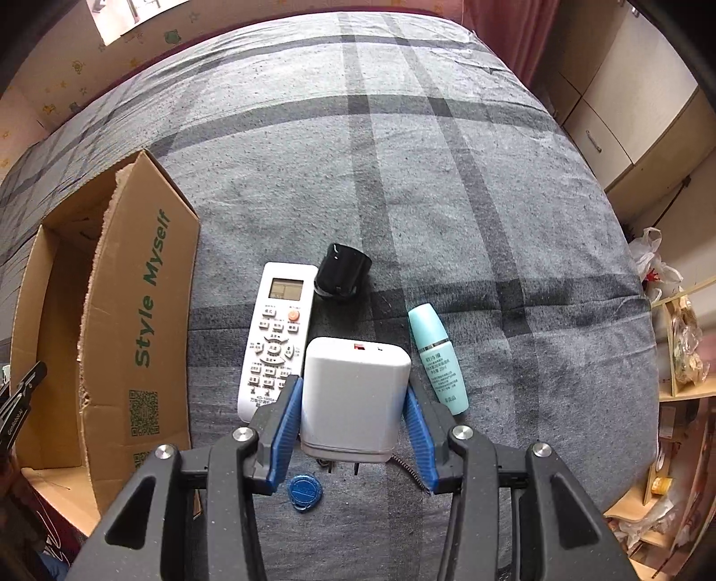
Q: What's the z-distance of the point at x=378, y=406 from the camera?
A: ~9.7 cm
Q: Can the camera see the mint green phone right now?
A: No
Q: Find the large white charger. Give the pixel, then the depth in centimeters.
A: x=353, y=397, 9.8 cm
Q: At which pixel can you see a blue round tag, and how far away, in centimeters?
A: x=304, y=490, 17.9 cm
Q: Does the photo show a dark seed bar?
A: No
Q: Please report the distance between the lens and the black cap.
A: ~20.0 cm
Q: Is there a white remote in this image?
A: Yes
